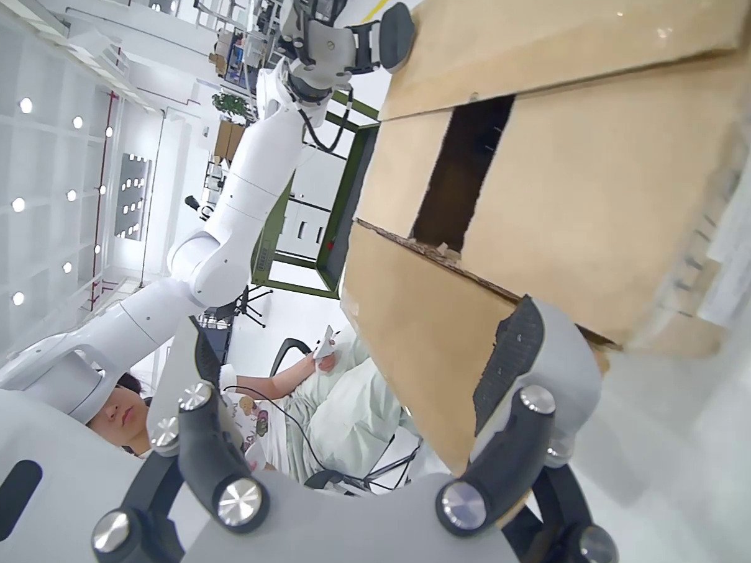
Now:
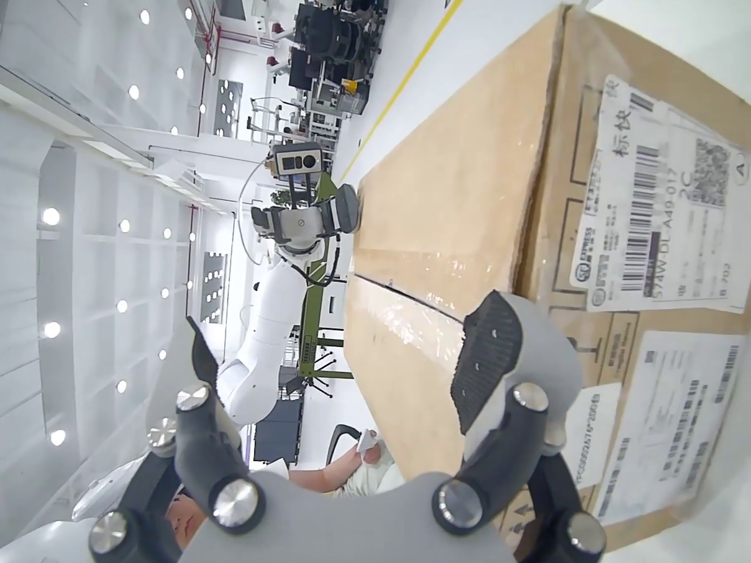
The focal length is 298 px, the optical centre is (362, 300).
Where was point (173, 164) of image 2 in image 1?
[94, 35]
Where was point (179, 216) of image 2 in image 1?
[95, 104]
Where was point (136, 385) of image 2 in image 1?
[35, 299]
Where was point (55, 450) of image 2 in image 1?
out of view
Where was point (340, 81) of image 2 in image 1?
out of view
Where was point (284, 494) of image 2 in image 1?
on the gripper
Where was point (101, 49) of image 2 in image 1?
out of view
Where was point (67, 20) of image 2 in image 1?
out of view
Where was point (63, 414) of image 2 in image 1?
out of view
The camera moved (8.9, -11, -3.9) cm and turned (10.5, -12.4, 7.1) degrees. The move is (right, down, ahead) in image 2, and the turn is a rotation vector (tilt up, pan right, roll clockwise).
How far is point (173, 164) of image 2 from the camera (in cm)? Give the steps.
Match in image 1: (94, 35)
Lens distortion: too large to triangulate
Depth by eye: about 500.6 cm
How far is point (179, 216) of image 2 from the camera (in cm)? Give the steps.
Match in image 1: (95, 104)
Lens distortion: too large to triangulate
Depth by eye: about 635.5 cm
